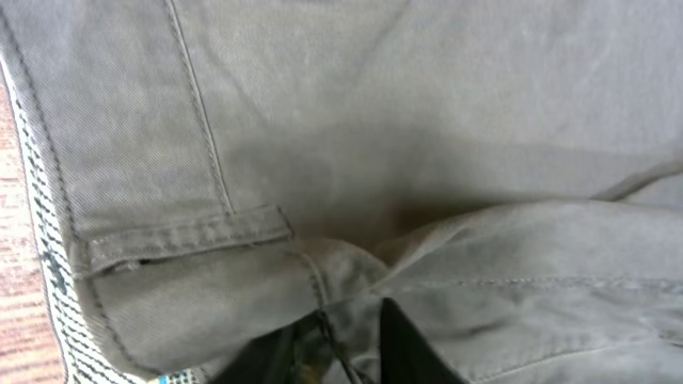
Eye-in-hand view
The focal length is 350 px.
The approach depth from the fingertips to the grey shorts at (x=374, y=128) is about 5.0 centimeters.
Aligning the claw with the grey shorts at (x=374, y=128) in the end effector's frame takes 1.2 centimeters right and 3.8 centimeters up.
